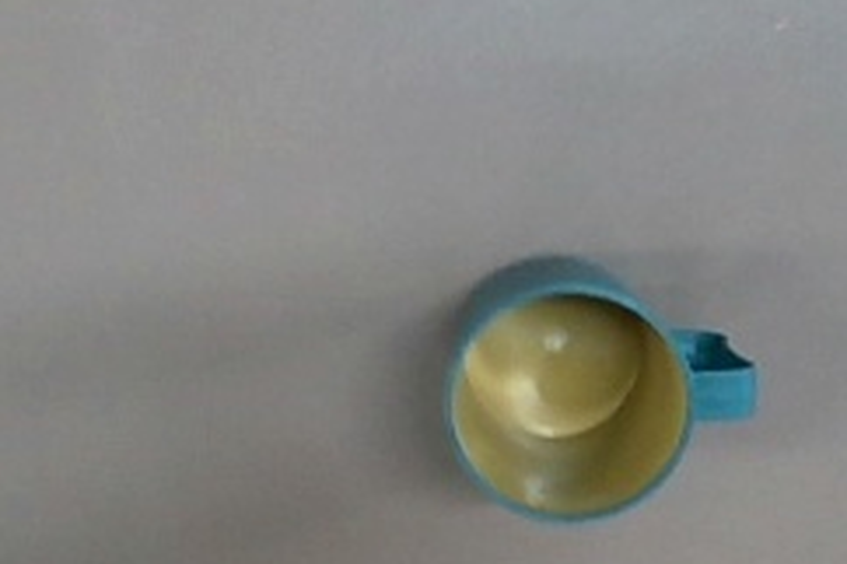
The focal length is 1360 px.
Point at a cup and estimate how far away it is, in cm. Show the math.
Position in the image: (575, 394)
Endpoints: (460, 335), (677, 456)
Span in the image = √((677 - 460)² + (456 - 335)²) = 248 px
Actual span ≈ 9.4 cm
Distance from the camera = focal length · actual span / span in the image = 1360 · 9.4 / 248 = 51.5 cm
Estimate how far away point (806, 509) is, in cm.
55.2
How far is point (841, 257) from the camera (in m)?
0.529
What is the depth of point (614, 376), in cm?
53.0
